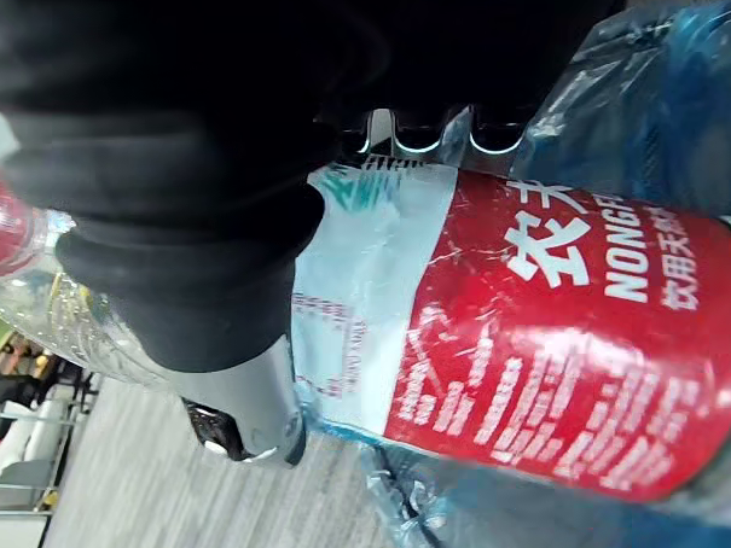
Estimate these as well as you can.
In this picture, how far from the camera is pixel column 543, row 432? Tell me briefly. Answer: The camera is 3.8 in from pixel column 543, row 432.
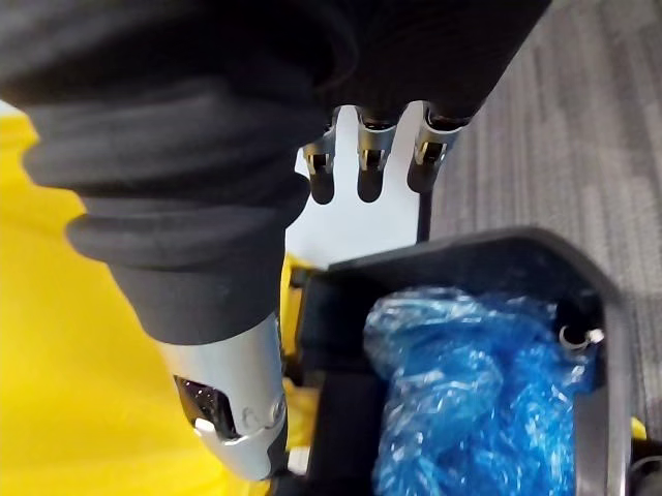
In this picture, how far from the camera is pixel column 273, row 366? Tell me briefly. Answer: The camera is 3.1 in from pixel column 273, row 366.
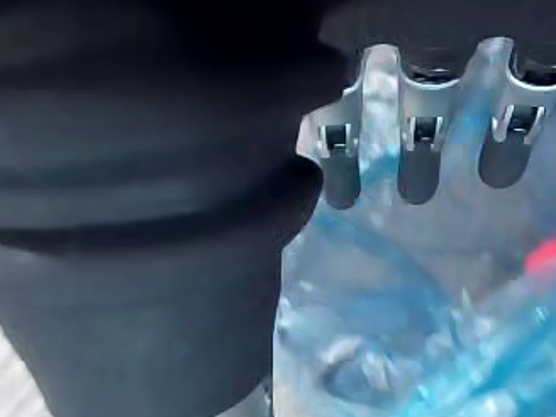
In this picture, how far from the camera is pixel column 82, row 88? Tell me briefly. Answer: The camera is 2.0 in from pixel column 82, row 88.
